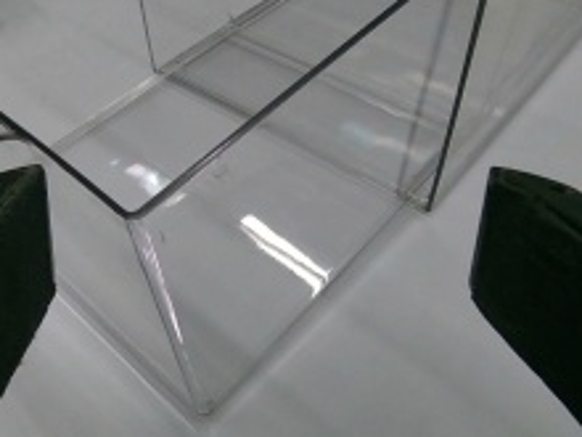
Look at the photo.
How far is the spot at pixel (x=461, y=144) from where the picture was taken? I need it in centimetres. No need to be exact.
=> approximately 22 cm
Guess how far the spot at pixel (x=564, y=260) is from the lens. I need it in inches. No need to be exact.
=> approximately 3 in
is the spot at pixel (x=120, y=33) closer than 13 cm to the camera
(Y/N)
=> N
